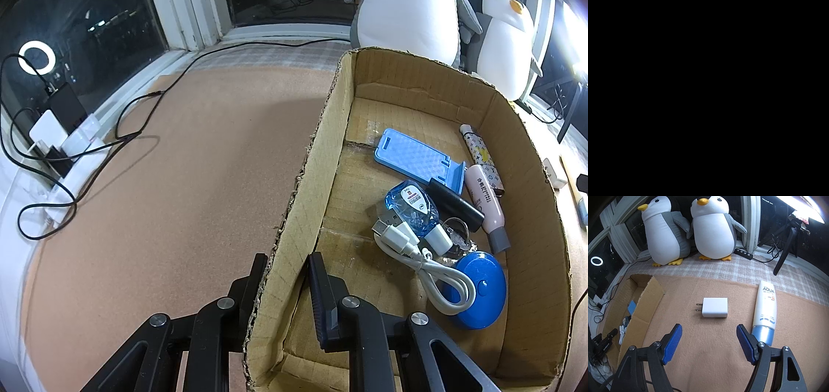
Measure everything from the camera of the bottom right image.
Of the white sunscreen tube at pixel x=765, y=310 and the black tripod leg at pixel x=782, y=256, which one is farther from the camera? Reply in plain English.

Between the black tripod leg at pixel x=782, y=256 and the white sunscreen tube at pixel x=765, y=310, the object deeper in the scene is the black tripod leg.

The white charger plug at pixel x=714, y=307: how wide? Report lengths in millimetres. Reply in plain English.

Edge to edge, the white charger plug at pixel x=714, y=307 spans 48 millimetres.

